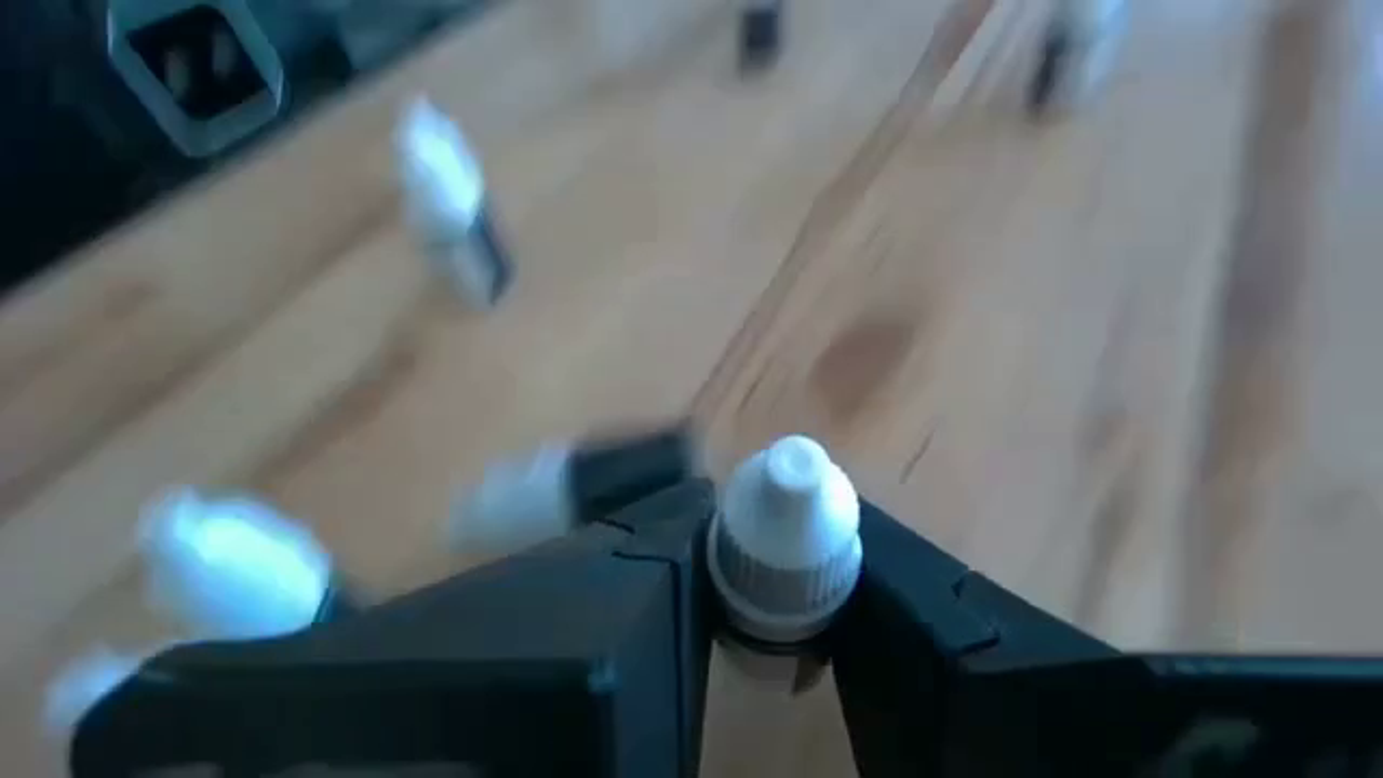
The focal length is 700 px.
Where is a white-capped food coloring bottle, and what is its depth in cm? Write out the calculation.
Location: (789, 530)
Edges: (707, 539), (858, 539)
Apparent size = 858 − 707 = 151 px
Physical size ≈ 1.8 cm
Depth = focal length × physical size ÷ apparent size = 700 × 1.8 ÷ 151 = 8.3 cm
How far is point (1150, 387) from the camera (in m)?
0.15
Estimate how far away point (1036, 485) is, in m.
0.14
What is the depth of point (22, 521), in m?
0.16
